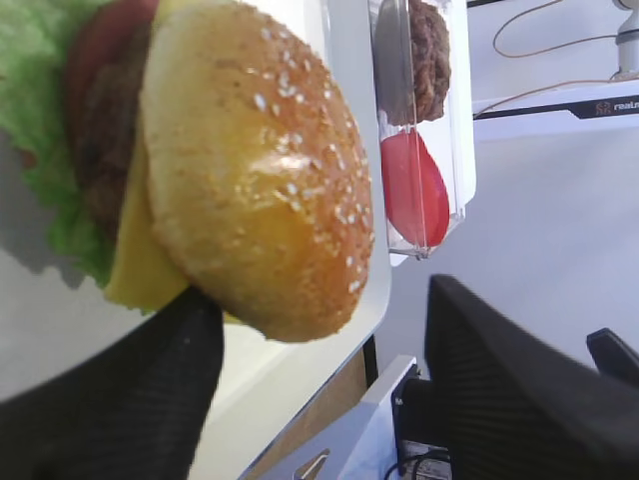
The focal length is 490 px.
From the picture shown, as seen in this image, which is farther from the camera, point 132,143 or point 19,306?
point 19,306

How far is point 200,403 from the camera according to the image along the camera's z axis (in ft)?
0.341

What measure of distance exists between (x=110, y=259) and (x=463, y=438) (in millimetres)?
98

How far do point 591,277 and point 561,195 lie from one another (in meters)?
0.268

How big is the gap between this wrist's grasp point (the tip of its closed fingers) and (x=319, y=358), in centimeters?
15.1

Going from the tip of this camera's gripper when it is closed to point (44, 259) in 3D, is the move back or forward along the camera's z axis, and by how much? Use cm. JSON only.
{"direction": "forward", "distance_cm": 2.1}

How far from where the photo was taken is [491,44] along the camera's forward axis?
1.355 meters

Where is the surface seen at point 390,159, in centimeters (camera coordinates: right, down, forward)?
(4.6, -3.7, 32.1)

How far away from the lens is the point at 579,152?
1468 millimetres

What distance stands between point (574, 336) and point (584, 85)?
866 mm

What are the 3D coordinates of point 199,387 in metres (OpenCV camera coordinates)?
(-0.025, 0.036, 0.103)

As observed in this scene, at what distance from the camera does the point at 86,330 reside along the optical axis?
15.3cm

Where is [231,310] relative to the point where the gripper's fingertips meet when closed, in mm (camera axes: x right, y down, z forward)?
(-21, -7, -10)

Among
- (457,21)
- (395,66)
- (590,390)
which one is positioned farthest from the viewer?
(457,21)

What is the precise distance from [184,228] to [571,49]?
4.567 ft

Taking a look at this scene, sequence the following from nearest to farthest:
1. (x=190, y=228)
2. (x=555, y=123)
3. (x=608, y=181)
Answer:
(x=190, y=228) < (x=555, y=123) < (x=608, y=181)

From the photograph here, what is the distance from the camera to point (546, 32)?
4.191ft

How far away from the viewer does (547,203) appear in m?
1.535

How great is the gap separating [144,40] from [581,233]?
1623mm

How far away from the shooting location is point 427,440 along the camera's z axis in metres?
0.498

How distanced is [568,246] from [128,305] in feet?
5.366

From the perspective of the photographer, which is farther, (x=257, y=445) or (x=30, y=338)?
(x=257, y=445)

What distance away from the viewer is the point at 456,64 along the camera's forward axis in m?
0.619

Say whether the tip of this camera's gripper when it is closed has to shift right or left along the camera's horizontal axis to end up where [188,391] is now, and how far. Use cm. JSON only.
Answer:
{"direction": "left", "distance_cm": 2.7}

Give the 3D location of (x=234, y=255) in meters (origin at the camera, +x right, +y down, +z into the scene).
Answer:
(-0.018, 0.008, 0.100)

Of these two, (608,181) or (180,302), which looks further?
(608,181)

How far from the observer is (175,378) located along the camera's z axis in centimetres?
8.8
